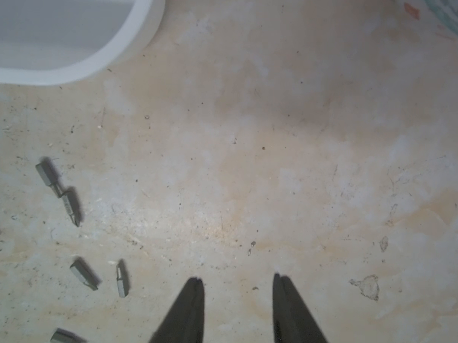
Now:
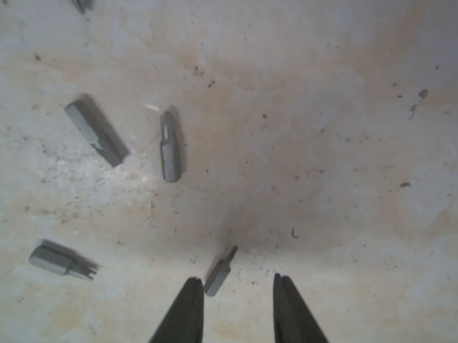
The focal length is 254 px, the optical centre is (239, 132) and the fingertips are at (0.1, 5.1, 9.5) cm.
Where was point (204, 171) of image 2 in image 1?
[141, 288]
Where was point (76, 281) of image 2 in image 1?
out of view
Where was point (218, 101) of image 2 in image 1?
[146, 255]
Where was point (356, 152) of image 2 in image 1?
[222, 273]
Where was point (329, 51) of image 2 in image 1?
[198, 229]
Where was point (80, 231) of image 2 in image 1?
[77, 323]
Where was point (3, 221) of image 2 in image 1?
[37, 319]
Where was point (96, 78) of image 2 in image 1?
[85, 249]
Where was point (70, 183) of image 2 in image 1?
[72, 298]
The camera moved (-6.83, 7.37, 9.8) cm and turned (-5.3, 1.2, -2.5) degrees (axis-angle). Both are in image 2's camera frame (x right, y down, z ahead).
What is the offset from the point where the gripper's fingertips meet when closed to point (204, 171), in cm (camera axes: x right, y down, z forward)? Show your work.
Same point in image 1: (141, 288)
Lens distortion: small, but non-square pixels can throw off triangulation
Estimated depth: about 10.0 cm
Right of the camera = (x - centre x) * depth / focal length = (204 - 239) * 10.0 / 254 = -1.4 cm
Down from the camera = (y - centre y) * depth / focal length = (171 - 132) * 10.0 / 254 = 1.5 cm
From the fingertips = (right, down, depth) - fingertips = (-1.4, 1.5, 10.0) - (0.1, 5.1, 9.5) = (-1.5, -3.6, 0.5) cm
Would closing now pinch that exact spot? no
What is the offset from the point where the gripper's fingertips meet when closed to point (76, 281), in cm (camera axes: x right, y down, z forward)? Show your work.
Same point in image 1: out of view, so can't triangulate
Estimated depth: about 11.0 cm
Right of the camera: about -7.1 cm
Down from the camera: about 6.0 cm
From the fingertips = (right, down, depth) - fingertips = (-7.1, 6.0, 11.0) - (0.1, 5.1, 9.5) = (-7.2, 0.9, 1.5) cm
Would closing now pinch that exact spot? no
